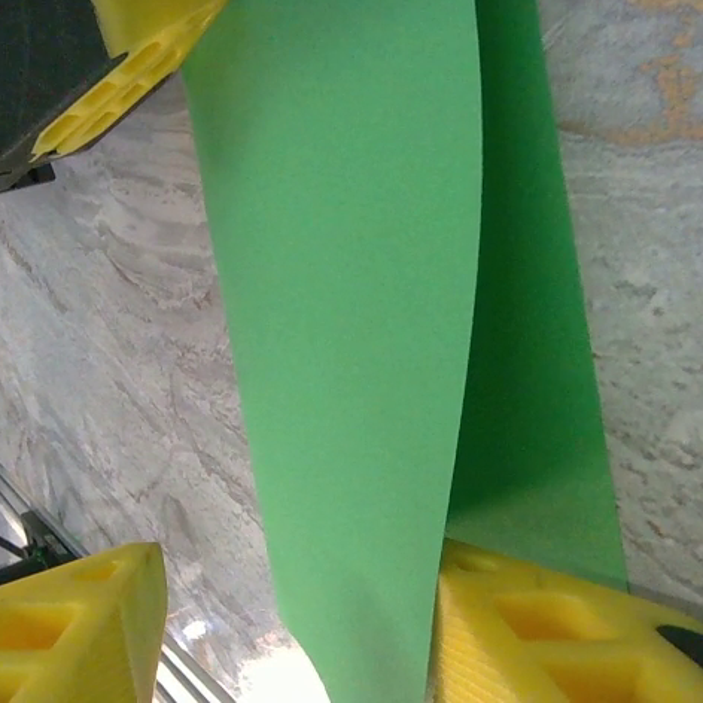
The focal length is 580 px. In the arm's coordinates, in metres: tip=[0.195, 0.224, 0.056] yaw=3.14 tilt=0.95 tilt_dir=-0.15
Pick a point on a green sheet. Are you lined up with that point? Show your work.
Green sheet: at (334, 96)
Where the gripper would land if lowered straight down: (445, 485)
Gap right in the picture ~ -0.031 m
Gap up in the picture ~ 0.073 m
Picture right, in the arm's axes = (cos(yaw), sin(yaw)) = (cos(3.14), sin(3.14)) = (-1.000, 0.002)
Picture up, in the arm's axes = (-sin(yaw), cos(yaw)) = (-0.002, -1.000)
Move = gap right * picture right + gap up * picture up = -0.031 * (-1.000, 0.002) + 0.073 * (-0.002, -1.000) = (0.031, -0.073) m
Target = tip + move = (0.195, 0.224) + (0.031, -0.073) = (0.226, 0.151) m
Distance to move = sqrt(0.031**2 + (-0.073)**2) = 0.079 m
Lined up (within 0.02 m)? 0.079 >= 0.02, so no
